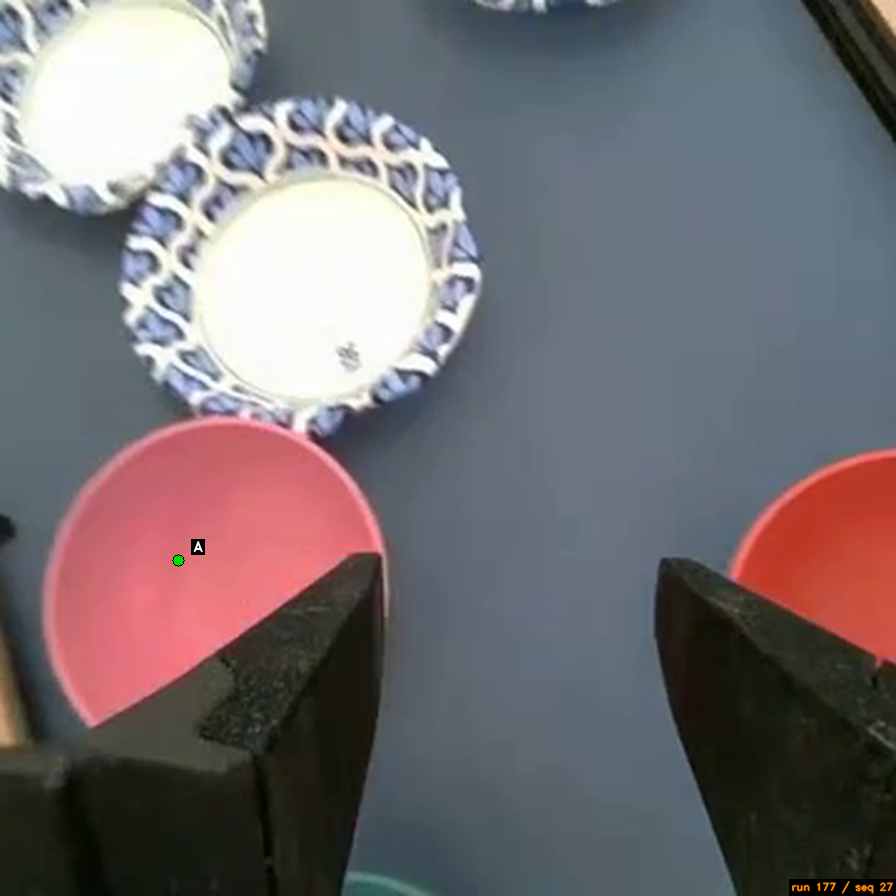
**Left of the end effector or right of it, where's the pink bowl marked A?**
left

